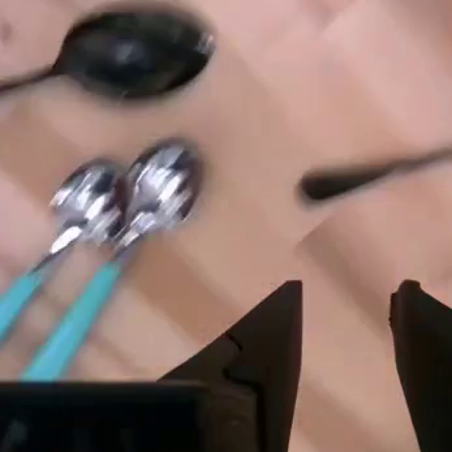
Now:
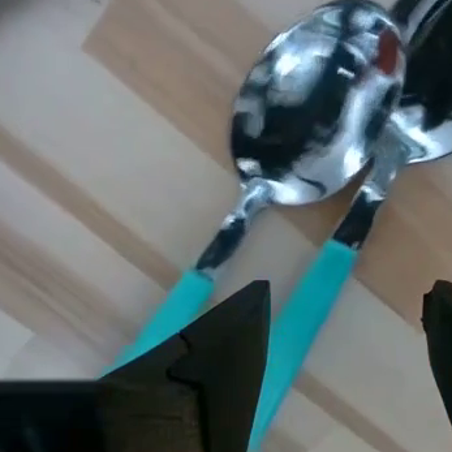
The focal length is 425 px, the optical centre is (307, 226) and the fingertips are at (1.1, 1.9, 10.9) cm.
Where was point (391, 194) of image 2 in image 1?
[144, 243]
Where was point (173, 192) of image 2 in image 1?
[20, 229]
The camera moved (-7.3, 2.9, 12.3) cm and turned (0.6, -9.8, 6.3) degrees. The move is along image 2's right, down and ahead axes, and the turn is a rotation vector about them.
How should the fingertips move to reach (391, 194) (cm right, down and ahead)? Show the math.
In image 1: (144, 243)
Lens distortion: small
With the camera's turn undone = (144, 243) rotated by (-0.6, 9.8, -6.3) degrees = (226, 260)
Disparity in x = 226 - 391 = -165 px
Pixels from centre = 226 - 307 = -81 px
Depth = (focal length × move right - pixels from centre × move ahead) / disparity = (425 × (-7.3) - (-81) × 12.3) / (-165) = (-3102.5 - (-996.3)) / (-165) = -2106.2 / (-165) = 12.8 cm
Right of the camera = (x - centre x) × depth / focal length = (391 - 307) × 12.8 / 425 = 2.5 cm
Down from the camera = (y - centre y) × depth / focal length = (194 - 226) × 12.8 / 425 = -1.0 cm
Offset = (right, down, depth) - fingertips = (2.5, -1.0, 12.8) - (1.1, 1.9, 10.9) = (1.4, -2.9, 1.9) cm
Between the fingers? no
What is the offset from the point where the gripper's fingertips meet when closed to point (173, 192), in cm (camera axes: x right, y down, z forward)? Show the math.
In image 1: (20, 229)
Lens distortion: small
With the camera's turn undone = (20, 229) rotated by (-0.6, 9.8, -6.3) degrees = (118, 258)
Disparity in y = 258 - 192 = 66 px
Pixels from centre = 258 - 226 = 32 px
Depth = (focal length × move down - pixels from centre × move ahead) / disparity = (425 × 2.9 - 32 × 12.3) / 66 = (1232.5 - 393.6) / 66 = 838.9 / 66 = 12.7 cm
Right of the camera = (x - centre x) × depth / focal length = (173 - 307) × 12.7 / 425 = -4.0 cm
Down from the camera = (y - centre y) × depth / focal length = (192 - 226) × 12.7 / 425 = -1.0 cm
Offset = (right, down, depth) - fingertips = (-4.0, -1.0, 12.7) - (1.1, 1.9, 10.9) = (-5.1, -2.9, 1.8) cm
Between the fingers? no
